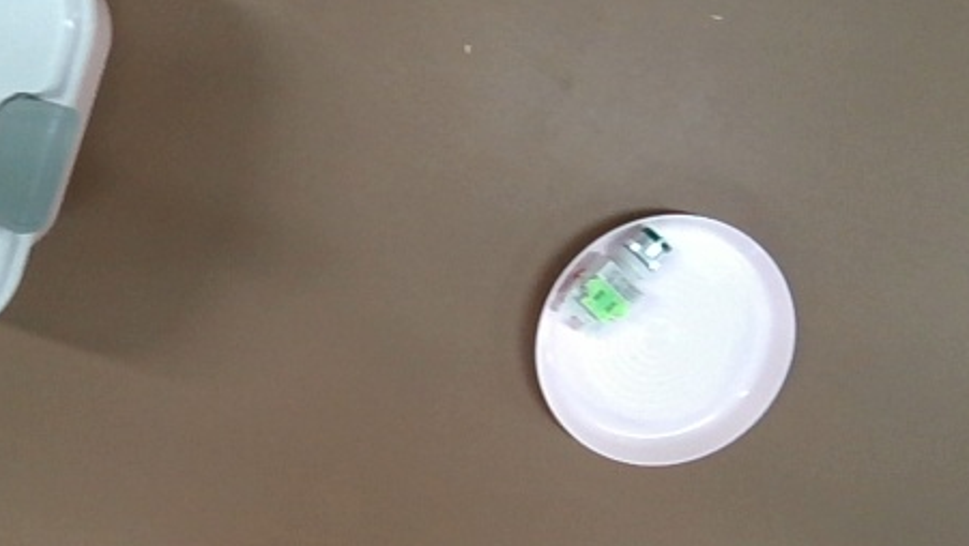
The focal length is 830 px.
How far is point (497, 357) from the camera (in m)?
0.60
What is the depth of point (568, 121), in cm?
56.3
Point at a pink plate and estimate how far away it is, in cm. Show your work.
Position in the image: (682, 347)
Opposite edges: (572, 434), (759, 247)
Span in the image = √((759 - 572)² + (434 - 247)²) = 264 px
Actual span ≈ 18.7 cm
Depth = focal length × actual span / span in the image = 830 × 18.7 / 264 = 58.8 cm
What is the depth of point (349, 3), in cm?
53.9
